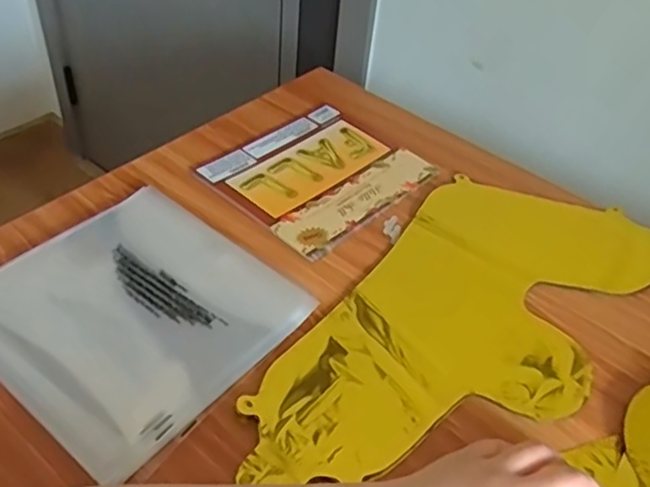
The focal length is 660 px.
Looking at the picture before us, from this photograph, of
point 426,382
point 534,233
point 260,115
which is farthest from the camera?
point 260,115

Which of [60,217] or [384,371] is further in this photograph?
[60,217]

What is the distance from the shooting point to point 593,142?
93.3cm

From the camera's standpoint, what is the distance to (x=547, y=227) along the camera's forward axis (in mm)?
618

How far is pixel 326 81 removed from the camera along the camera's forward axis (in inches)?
32.17

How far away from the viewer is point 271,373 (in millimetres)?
484

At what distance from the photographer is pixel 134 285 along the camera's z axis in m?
0.532

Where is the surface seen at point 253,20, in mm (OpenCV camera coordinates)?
(-184, -571, 1685)

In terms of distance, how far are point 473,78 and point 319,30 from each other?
260 mm

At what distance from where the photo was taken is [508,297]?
0.557 metres

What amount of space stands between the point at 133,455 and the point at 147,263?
0.558 feet

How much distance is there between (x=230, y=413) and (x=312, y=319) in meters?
0.104

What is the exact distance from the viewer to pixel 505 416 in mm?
476

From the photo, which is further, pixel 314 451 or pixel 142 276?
pixel 142 276

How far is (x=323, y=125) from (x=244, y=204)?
15.1 centimetres

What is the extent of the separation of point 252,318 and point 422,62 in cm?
58.5

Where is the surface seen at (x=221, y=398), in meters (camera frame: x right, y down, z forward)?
(-0.073, 0.110, 0.464)

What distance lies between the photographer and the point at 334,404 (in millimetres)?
469

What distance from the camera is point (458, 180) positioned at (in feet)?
2.178

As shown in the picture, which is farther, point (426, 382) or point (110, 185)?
point (110, 185)

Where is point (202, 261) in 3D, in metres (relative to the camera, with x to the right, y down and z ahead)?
(-0.103, 0.015, 0.553)

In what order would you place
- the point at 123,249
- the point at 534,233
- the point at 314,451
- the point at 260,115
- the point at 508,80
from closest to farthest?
the point at 314,451 < the point at 123,249 < the point at 534,233 < the point at 260,115 < the point at 508,80

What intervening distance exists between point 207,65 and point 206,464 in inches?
59.32
